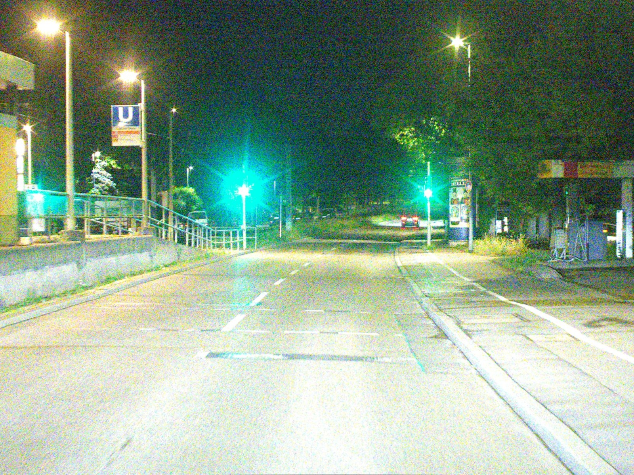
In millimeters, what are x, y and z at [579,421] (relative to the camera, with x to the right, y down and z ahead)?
(1871, 1307, 9669)

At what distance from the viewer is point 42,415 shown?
1054 cm

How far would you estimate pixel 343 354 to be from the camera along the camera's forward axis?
15.2 m

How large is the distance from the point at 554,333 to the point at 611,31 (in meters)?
19.4

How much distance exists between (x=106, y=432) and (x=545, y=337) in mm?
7809

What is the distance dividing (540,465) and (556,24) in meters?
29.0

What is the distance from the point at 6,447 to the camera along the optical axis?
901 cm

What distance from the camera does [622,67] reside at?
111ft

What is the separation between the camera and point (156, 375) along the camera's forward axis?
42.6 ft

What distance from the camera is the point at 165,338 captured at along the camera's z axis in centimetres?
1688

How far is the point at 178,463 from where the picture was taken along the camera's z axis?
8468 millimetres

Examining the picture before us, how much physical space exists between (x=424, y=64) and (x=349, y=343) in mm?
63634

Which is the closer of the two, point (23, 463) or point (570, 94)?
point (23, 463)

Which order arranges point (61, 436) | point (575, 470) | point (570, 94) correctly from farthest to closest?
point (570, 94), point (61, 436), point (575, 470)

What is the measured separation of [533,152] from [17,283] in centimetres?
1764

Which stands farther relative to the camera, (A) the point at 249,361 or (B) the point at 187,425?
(A) the point at 249,361

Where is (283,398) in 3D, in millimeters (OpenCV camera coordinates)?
(-284, 1347, 11450)

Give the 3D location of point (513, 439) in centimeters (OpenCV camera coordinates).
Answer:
(139, 142, 959)

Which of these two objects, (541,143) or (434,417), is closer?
(434,417)

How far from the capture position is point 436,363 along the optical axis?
14.5m

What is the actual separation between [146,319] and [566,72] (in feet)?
57.1

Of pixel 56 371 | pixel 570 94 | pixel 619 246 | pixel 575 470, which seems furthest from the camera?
pixel 619 246

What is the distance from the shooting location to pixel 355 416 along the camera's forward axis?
10550mm
